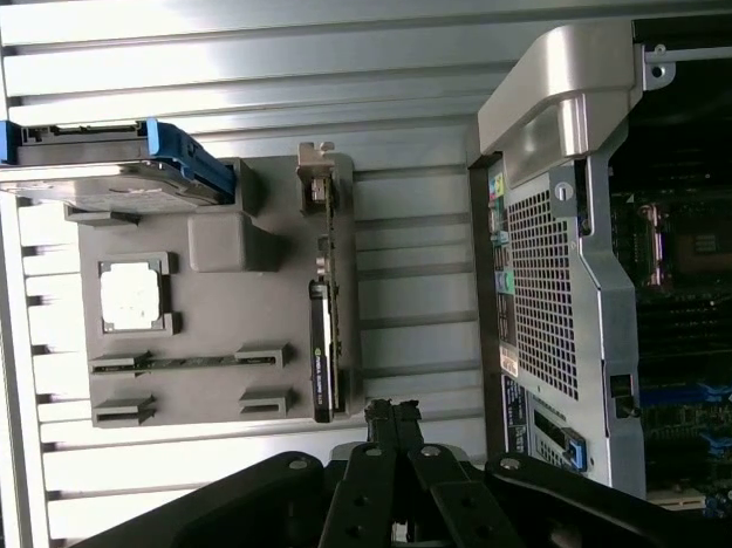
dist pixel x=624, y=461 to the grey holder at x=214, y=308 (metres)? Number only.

0.292

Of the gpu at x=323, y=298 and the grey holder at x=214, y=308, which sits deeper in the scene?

grey holder

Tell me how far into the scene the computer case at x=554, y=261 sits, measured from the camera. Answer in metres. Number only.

0.247

